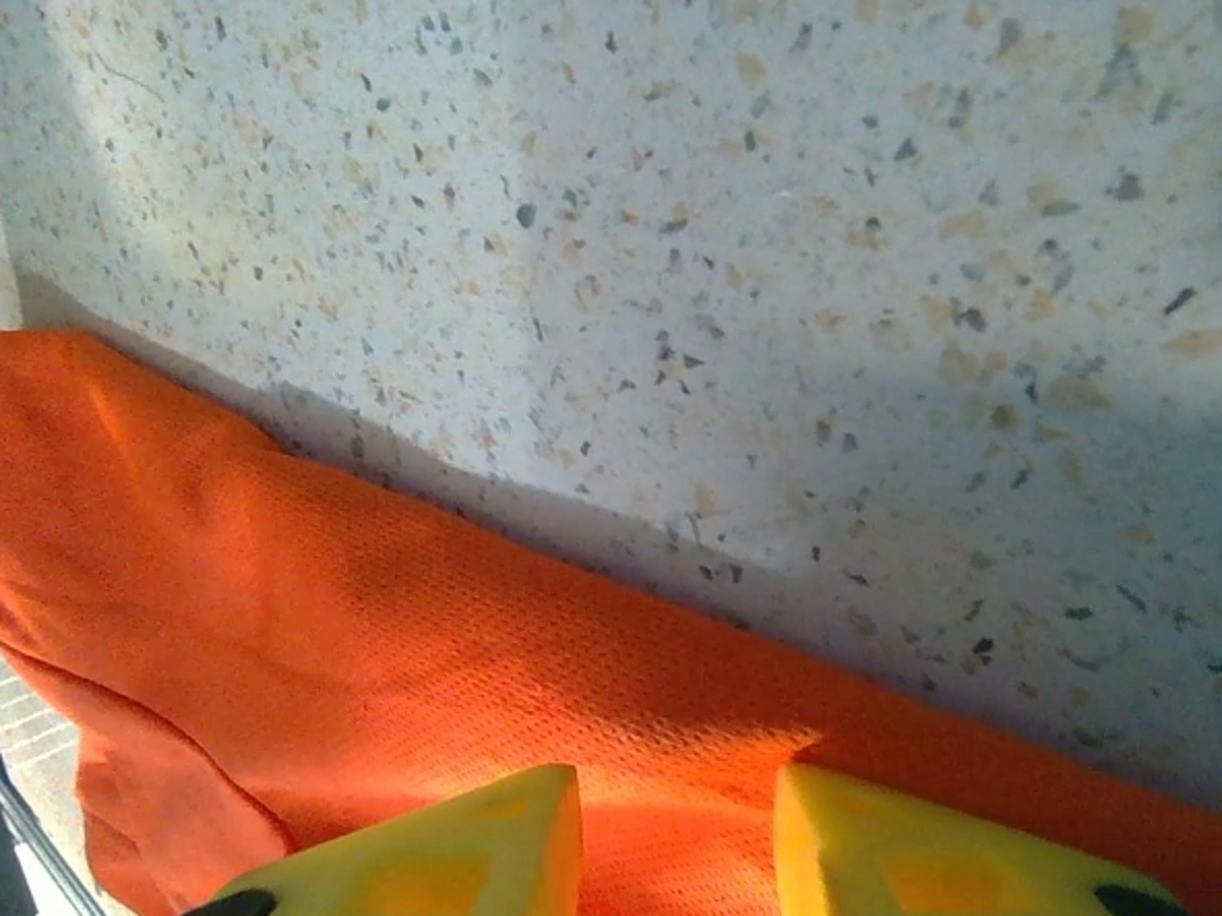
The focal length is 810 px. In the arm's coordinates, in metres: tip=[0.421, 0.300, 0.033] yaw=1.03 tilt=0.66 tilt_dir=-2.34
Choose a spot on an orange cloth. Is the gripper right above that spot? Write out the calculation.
Orange cloth: at (292, 656)
Where the gripper would land: (716, 770)
Error right in the image ≈ -0.099 m
Error up in the image ≈ -0.015 m (measured parallel to the ground, though from here the point appears above the landing spot)
Image right, in the arm's axes = (cos(yaw), sin(yaw)) = (cos(1.03), sin(1.03)) = (0.515, 0.857)
Image up, in the arm's axes = (-sin(yaw), cos(yaw)) = (-0.857, 0.515)
Move = error right × image right + error up × image up = -0.099 × (0.515, 0.857) + (-0.015) × (-0.857, 0.515) = (-0.038, -0.093) m
Goal = tip + move = (0.421, 0.300) + (-0.038, -0.093) = (0.383, 0.207) m
Length of the move = √((-0.038)² + (-0.093)²) = 0.100 m
Lined up (within 0.02 m)? 0.100 ≥ 0.02, so no
